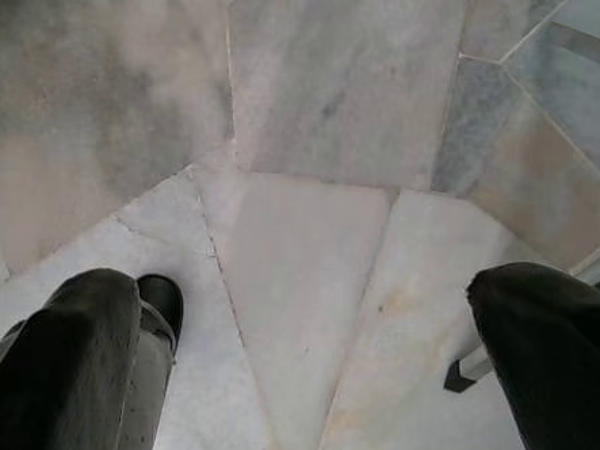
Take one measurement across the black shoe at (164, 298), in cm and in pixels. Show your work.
Actual size: about 6.2 cm
Endpoints: (146, 275), (182, 319)
Size in pixels = sqrt((182 - 146)^2 + (319 - 275)^2) = 57 px
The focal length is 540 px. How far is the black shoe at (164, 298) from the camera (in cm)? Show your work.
Distance from the camera = focal length * actual size / size in pixels = 540 * 6.2 / 57 = 58.7 cm
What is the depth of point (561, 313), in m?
0.075
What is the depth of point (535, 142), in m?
0.633
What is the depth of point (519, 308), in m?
0.085
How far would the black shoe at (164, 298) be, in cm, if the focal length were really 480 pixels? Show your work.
Distance from the camera = focal length * actual size / size in pixels = 480 * 6.2 / 57 = 52.2 cm
